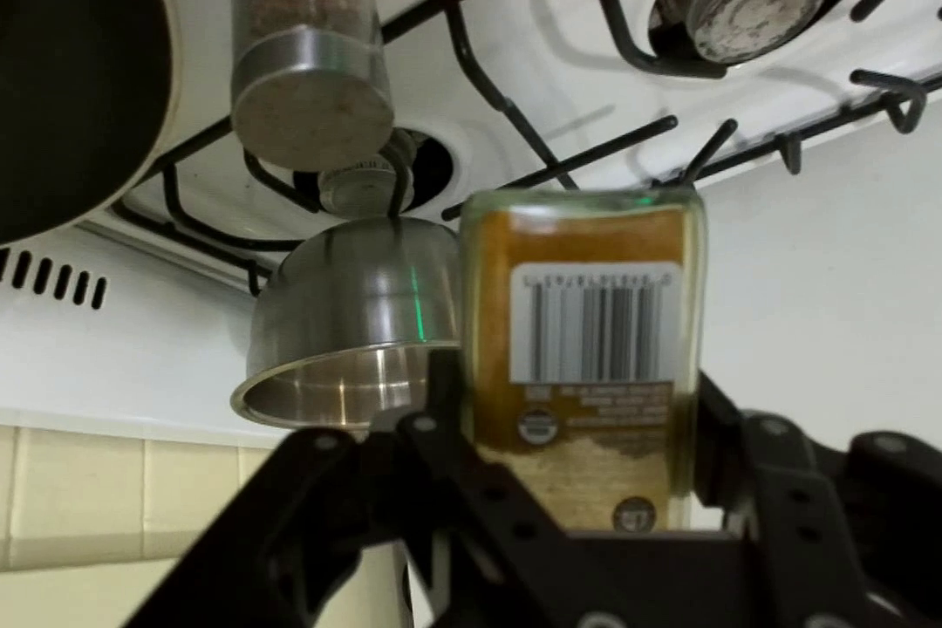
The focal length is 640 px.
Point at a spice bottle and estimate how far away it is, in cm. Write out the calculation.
Pixel: (581, 258)
Opposite edges: (464, 362), (696, 359)
Size in pixels = sqrt((696 - 464)^2 + (362 - 359)^2) = 232 px
Actual size ≈ 4.8 cm
Depth = focal length * actual size / size in pixels = 640 * 4.8 / 232 = 13.2 cm
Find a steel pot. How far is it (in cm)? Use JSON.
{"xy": [356, 312], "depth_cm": 28.7}
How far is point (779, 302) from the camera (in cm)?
43.5
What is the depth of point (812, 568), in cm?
7.7
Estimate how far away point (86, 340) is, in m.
0.371
